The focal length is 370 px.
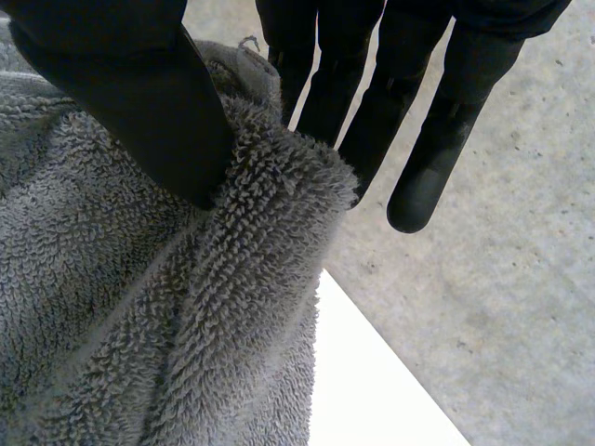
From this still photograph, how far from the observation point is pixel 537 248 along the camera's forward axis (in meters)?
0.574

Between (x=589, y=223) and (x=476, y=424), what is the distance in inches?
15.03

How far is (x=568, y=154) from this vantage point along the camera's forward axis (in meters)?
0.544

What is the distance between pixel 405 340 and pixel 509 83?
470 mm

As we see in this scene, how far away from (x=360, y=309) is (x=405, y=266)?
0.125 meters

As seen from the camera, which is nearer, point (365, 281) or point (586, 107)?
point (586, 107)

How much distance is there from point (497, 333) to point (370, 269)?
0.771 ft

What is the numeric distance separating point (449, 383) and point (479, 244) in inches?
9.98

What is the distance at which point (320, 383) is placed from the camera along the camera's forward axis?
19.18 inches

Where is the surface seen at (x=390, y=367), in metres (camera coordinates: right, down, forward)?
(0.166, 0.256, 0.632)

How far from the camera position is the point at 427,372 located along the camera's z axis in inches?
26.06

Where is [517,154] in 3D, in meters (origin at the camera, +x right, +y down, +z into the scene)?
(0.353, -0.103, 0.575)

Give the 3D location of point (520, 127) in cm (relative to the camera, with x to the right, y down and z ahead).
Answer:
(35.5, -14.5, 57.1)

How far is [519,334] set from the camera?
1.947 feet

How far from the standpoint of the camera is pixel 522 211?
578 mm

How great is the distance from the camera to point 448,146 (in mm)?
119

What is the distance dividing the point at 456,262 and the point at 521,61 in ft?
1.094

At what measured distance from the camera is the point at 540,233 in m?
0.570

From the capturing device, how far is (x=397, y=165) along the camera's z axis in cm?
66.3
